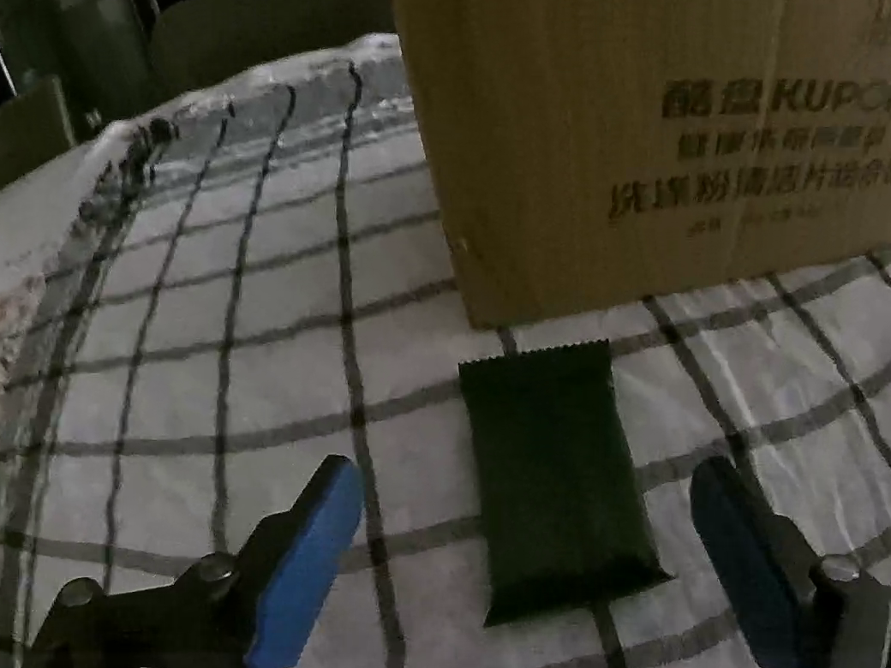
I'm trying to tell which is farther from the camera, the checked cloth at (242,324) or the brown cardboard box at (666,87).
The checked cloth.
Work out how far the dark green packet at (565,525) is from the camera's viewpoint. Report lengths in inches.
5.6 in from the camera.
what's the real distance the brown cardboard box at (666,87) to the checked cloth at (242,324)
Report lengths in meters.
Roughly 0.201 m.
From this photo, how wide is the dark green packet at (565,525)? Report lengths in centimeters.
My estimate is 4.7 cm.
